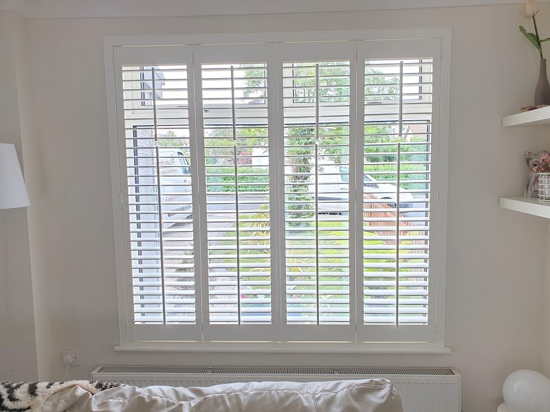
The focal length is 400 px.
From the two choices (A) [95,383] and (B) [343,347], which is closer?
(A) [95,383]

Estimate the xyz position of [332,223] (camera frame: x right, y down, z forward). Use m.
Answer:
(0.30, 0.09, 2.09)

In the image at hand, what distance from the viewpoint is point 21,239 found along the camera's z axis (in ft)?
6.84

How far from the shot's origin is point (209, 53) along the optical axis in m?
2.05

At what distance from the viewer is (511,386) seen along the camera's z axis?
6.19 ft

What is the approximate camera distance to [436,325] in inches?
82.8

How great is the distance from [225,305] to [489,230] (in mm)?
1441

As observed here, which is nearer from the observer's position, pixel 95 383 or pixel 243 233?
pixel 95 383

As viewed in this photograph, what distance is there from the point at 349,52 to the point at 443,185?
823mm

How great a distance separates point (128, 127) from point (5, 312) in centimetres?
117

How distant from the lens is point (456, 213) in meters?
2.07

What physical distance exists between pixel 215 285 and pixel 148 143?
834 mm

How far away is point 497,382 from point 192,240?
70.7 inches

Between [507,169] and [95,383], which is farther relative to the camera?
[507,169]

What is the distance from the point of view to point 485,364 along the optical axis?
2.13m

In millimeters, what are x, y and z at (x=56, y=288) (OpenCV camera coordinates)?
(-1218, 461, 2229)

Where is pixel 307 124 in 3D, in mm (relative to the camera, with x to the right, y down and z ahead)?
(167, -417, 2053)

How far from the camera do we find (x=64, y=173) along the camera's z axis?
217 centimetres

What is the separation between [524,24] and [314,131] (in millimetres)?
1151

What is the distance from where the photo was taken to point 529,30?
6.50ft

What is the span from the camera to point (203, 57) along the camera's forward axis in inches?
80.9
